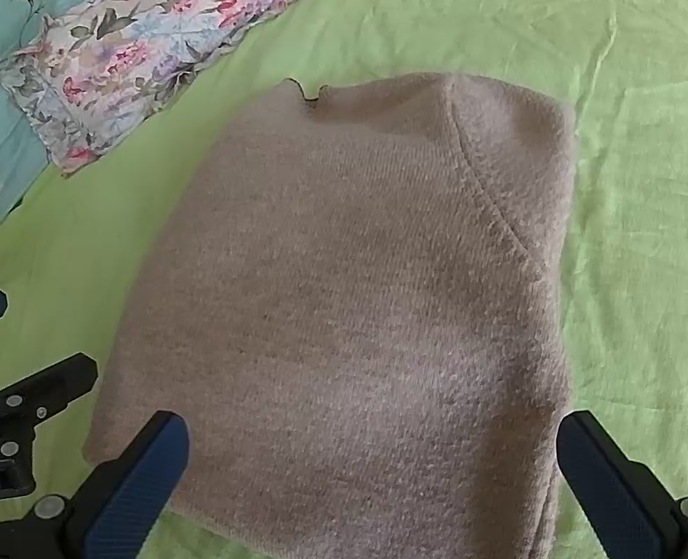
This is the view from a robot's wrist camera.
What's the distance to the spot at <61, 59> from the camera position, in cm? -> 44.7cm
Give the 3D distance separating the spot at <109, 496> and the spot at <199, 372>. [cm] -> 12.0cm
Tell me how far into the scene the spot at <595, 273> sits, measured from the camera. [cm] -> 20.6cm
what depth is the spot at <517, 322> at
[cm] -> 14.7cm
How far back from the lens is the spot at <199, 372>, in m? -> 0.188m
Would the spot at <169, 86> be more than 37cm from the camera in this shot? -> yes
